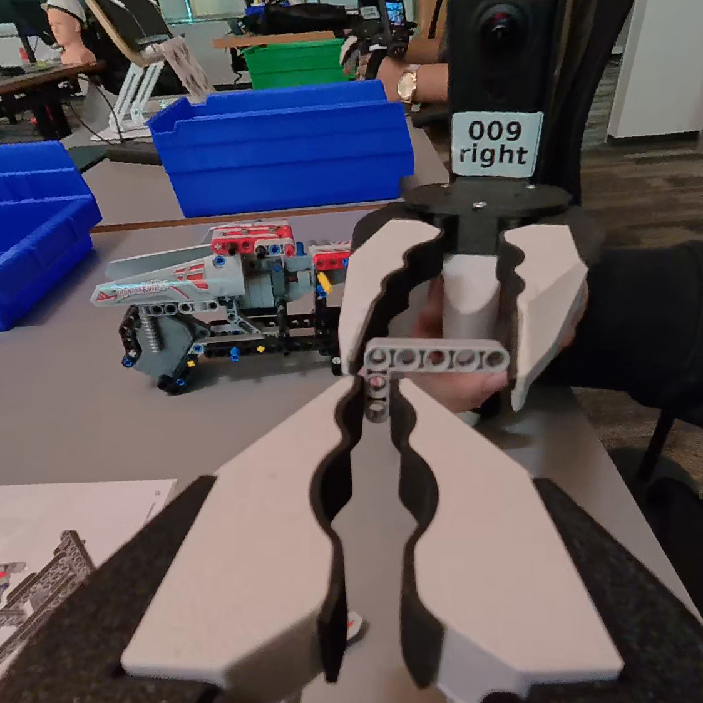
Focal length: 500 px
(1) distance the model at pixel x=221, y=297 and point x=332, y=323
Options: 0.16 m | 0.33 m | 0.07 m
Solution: 0.07 m
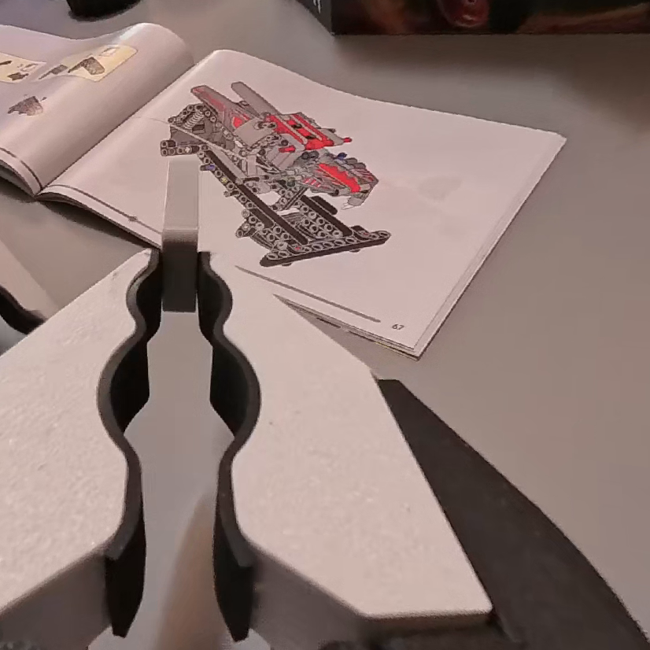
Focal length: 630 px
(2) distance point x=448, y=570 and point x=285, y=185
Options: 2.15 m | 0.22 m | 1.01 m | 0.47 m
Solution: 0.22 m
